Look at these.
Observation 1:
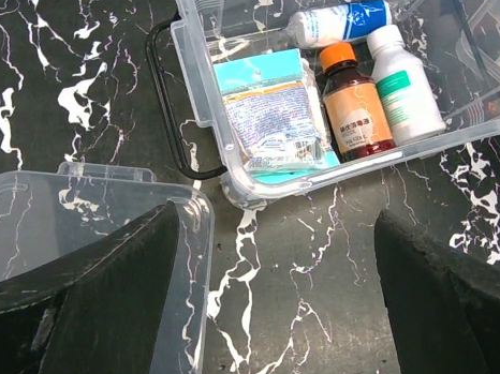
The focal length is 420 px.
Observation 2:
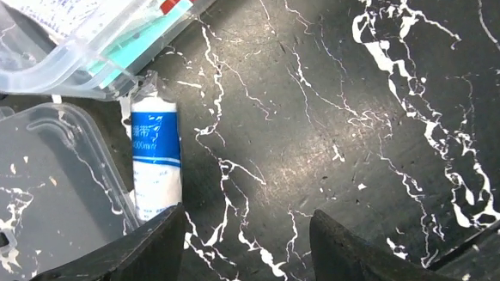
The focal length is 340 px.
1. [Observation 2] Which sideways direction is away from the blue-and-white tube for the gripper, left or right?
right
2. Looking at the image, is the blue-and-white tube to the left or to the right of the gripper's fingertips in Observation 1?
right
